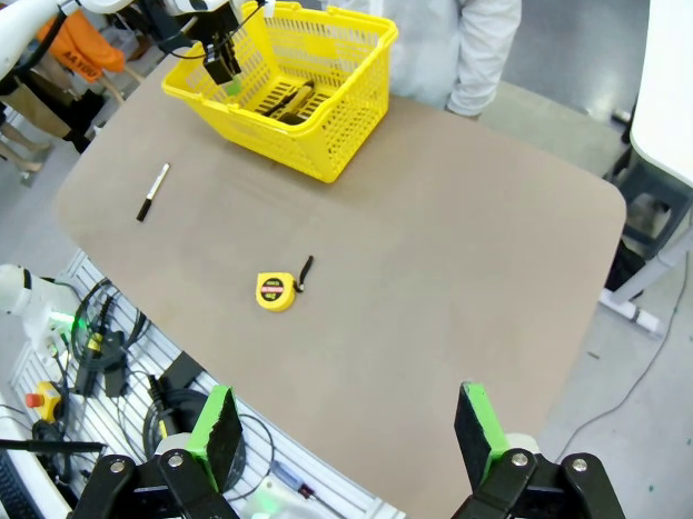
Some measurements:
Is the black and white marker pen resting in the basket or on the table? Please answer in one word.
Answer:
Table
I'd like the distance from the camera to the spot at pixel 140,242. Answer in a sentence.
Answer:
The image puts the spot at pixel 140,242 at a depth of 0.730 meters.
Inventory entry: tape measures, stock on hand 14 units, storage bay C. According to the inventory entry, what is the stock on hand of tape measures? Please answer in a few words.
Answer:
14 units
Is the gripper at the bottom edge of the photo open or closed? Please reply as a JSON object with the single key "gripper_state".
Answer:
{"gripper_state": "open"}
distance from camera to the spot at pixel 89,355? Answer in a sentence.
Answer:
From the viewpoint of this photo, the spot at pixel 89,355 is 0.797 meters away.
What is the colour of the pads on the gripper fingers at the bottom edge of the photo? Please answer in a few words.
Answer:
Bright green
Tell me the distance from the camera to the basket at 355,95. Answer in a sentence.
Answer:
The image puts the basket at 355,95 at a depth of 0.556 meters.
